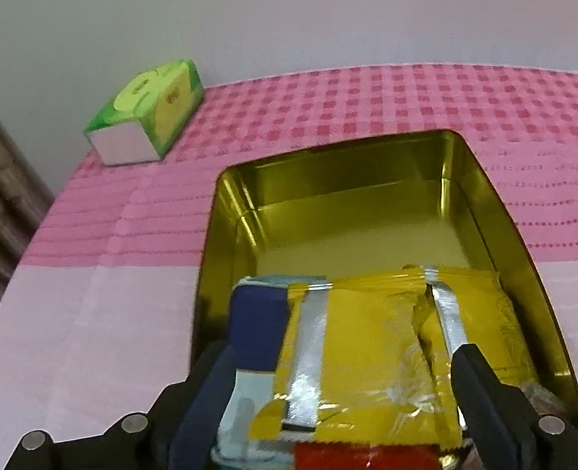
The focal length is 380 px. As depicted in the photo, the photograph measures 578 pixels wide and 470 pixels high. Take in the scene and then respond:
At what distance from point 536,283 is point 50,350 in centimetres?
35.3

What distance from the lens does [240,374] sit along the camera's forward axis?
17.7 centimetres

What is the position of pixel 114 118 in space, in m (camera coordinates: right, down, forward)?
(-0.194, -0.126, 0.366)

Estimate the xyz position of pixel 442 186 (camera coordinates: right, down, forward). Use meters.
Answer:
(0.116, -0.038, 0.268)

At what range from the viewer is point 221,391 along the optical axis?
96 millimetres

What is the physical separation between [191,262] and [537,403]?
24.8 cm

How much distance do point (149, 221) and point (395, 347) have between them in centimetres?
25.8

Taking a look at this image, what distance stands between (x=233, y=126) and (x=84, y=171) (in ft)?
0.69

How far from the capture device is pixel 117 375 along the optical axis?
23.5 centimetres

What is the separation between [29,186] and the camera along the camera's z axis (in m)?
0.71

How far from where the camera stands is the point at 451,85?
365 mm

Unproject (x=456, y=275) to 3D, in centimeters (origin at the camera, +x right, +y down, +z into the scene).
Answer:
(9.3, 2.3, 19.3)

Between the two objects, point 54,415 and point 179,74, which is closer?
point 54,415

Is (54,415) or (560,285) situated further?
(54,415)

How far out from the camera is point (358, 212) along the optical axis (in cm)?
27.2

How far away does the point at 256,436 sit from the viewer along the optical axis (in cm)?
12.4

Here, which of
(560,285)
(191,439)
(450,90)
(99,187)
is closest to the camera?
(191,439)

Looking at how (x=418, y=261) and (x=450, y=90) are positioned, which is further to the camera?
(x=450, y=90)

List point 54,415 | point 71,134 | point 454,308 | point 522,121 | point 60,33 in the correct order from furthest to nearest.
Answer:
point 71,134 → point 60,33 → point 522,121 → point 54,415 → point 454,308

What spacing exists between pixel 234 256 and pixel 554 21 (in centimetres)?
44.4

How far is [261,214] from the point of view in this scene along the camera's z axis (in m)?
0.29

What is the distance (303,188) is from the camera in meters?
0.28

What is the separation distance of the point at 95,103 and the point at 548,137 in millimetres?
639
